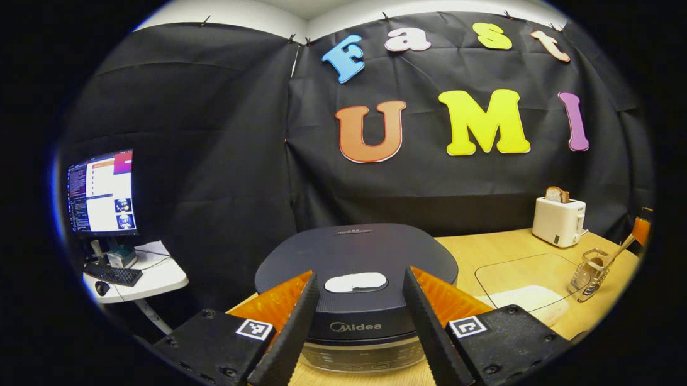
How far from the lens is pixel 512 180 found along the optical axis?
0.557 metres

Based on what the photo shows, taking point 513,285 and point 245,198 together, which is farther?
point 245,198

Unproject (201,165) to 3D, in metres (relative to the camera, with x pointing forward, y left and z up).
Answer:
(0.702, 0.621, 0.135)

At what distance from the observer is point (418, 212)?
754mm

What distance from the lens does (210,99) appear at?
0.680 meters

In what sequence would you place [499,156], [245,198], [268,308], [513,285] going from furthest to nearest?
[245,198] → [499,156] → [513,285] → [268,308]

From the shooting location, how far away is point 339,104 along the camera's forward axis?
2.882 ft

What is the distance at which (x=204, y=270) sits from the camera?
69.0cm

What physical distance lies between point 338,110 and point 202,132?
2.122 ft

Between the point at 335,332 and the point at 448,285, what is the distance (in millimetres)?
98

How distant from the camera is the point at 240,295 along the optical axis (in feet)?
2.585

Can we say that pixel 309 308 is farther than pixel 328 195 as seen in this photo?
No

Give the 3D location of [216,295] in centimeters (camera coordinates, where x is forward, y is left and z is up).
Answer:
(70.3, 62.5, -54.8)

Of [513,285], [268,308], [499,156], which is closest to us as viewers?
[268,308]

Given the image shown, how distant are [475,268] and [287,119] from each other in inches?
44.22

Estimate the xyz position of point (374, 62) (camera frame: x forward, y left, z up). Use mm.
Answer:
(772, -129, 719)

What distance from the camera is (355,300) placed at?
139 mm

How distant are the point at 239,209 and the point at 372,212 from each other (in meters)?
0.604

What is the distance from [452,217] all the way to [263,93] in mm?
1124

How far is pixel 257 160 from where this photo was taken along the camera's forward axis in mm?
898

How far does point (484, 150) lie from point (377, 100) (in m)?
0.506

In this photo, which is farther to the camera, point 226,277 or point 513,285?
point 226,277

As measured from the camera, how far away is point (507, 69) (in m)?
0.461
